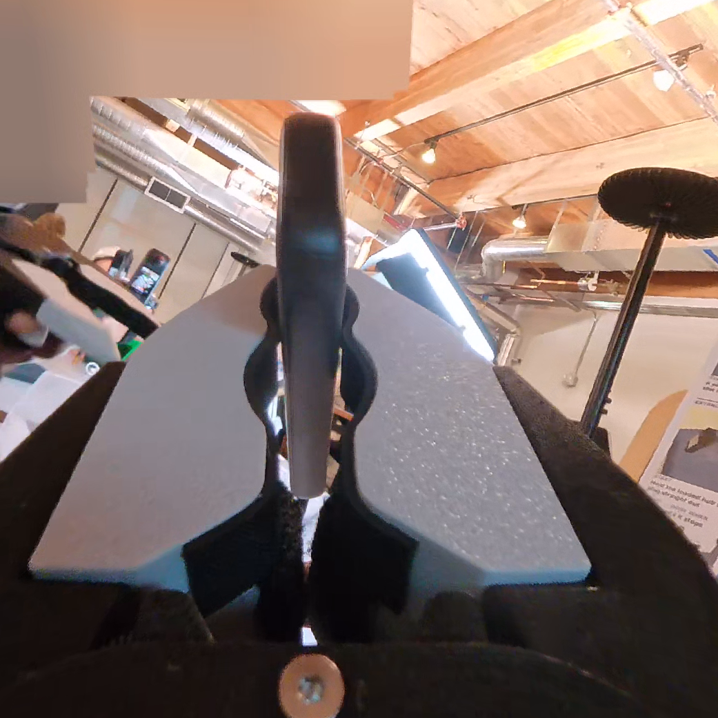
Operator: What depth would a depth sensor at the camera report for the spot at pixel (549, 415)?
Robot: approx. 9.0 cm
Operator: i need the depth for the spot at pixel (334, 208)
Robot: approx. 8.7 cm
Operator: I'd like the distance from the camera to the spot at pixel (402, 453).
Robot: approx. 8.1 cm
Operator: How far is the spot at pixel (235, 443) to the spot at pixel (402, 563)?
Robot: approx. 2.7 cm
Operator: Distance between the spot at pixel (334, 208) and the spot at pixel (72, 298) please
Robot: approx. 29.7 cm
